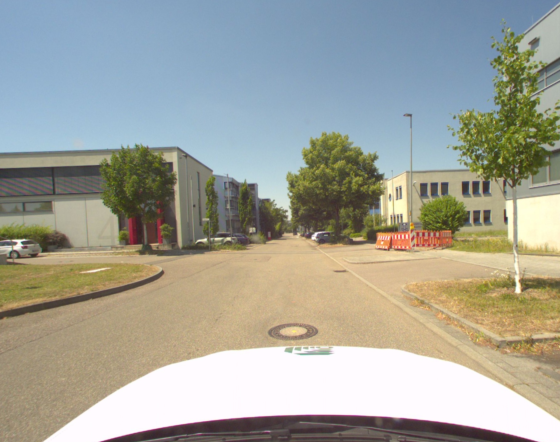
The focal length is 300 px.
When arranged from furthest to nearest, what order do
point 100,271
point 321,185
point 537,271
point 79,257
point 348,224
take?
1. point 348,224
2. point 321,185
3. point 79,257
4. point 100,271
5. point 537,271

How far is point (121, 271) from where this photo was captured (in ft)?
38.6

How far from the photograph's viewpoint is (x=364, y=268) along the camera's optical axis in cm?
1192

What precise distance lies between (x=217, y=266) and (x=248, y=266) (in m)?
1.61

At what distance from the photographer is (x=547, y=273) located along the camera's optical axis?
24.3 ft

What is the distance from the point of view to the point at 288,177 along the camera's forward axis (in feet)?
106

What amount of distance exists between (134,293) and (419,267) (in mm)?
9526

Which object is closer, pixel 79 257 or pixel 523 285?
pixel 523 285

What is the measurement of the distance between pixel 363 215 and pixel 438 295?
3450cm

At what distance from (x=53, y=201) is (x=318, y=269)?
1147 inches

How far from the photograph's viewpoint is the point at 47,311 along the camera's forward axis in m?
6.53

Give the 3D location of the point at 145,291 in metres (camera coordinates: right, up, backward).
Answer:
(-3.63, -1.91, -8.48)

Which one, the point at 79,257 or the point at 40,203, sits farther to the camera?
the point at 40,203

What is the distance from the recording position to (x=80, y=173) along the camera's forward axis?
1193 inches

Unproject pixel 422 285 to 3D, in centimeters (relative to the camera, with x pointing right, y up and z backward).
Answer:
(359, -158, -717)

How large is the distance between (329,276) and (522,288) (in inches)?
223

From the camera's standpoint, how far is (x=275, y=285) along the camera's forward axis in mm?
8857

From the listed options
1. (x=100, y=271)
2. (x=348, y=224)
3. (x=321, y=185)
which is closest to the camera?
(x=100, y=271)

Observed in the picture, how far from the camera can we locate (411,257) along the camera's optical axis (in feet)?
45.6

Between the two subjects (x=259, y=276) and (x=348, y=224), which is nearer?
(x=259, y=276)

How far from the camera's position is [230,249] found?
27.3 m

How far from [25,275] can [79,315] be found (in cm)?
716

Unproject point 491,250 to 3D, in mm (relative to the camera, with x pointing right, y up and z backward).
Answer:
(10744, -1473, -14325)
